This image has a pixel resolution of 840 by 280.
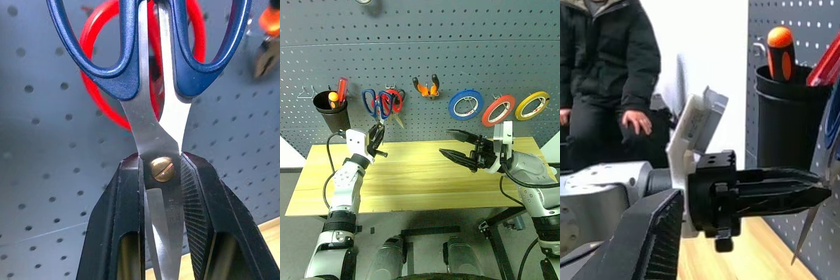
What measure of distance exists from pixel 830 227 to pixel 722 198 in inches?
11.02

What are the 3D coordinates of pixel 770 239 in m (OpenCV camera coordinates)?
(0.116, 0.164, 0.638)

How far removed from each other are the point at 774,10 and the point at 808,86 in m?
0.26

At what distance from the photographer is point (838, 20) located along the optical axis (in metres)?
0.44

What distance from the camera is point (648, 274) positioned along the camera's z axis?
6.9 cm

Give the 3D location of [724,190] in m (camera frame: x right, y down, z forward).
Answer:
(0.018, 0.037, 0.288)

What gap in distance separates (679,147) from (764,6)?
0.42m

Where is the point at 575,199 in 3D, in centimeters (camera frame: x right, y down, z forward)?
(-8.9, 4.3, 29.1)

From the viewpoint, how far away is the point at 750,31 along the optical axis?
696 millimetres

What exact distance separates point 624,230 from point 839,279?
491mm

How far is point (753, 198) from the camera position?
0.29 m

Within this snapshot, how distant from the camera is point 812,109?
0.39 m

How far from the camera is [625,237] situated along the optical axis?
75mm

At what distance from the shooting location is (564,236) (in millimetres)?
295

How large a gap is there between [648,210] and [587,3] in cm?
167.5

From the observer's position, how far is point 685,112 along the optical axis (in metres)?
0.28

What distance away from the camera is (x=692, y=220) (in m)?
0.30
